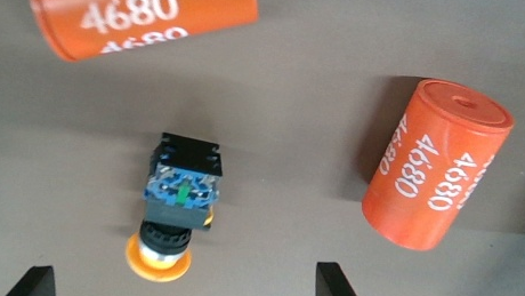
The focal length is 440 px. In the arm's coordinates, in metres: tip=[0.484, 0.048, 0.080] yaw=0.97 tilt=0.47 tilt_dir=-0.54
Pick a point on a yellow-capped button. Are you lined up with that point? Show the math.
Yellow-capped button: pixel (175, 202)
Where the gripper would land: (189, 158)
Gap right in the image: about -0.008 m
Gap up in the image: about -0.022 m
Image right, in the arm's axes = (cos(yaw), sin(yaw)) = (cos(0.97), sin(0.97)) = (0.565, 0.825)
Image up, in the arm's axes = (-sin(yaw), cos(yaw)) = (-0.825, 0.565)
Move = gap right * image right + gap up * image up = -0.008 * (0.565, 0.825) + (-0.022) * (-0.825, 0.565) = (0.014, -0.019) m
Goal = tip + move = (0.484, 0.048) + (0.014, -0.019) = (0.498, 0.029) m
Length of the move = sqrt(0.014^2 + (-0.019)^2) = 0.024 m
Lined up (within 0.02 m)? 0.024 >= 0.02, so no
